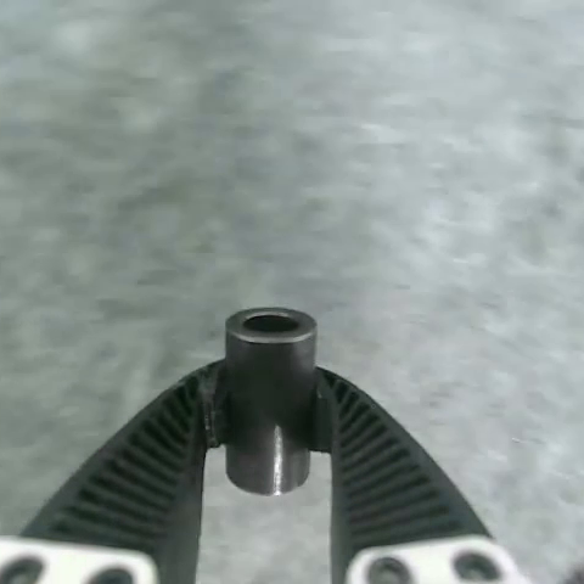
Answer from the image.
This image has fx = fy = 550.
- Can the hand, opened 4.5 centimetres, get around the upright black sleeve? True or false?
- True
- Please tell me the depth of the upright black sleeve as seen from the camera. Answer in cm.
- ~11.2 centimetres
- How far does the upright black sleeve extend at its longest (cm)?
- ~4.1 centimetres
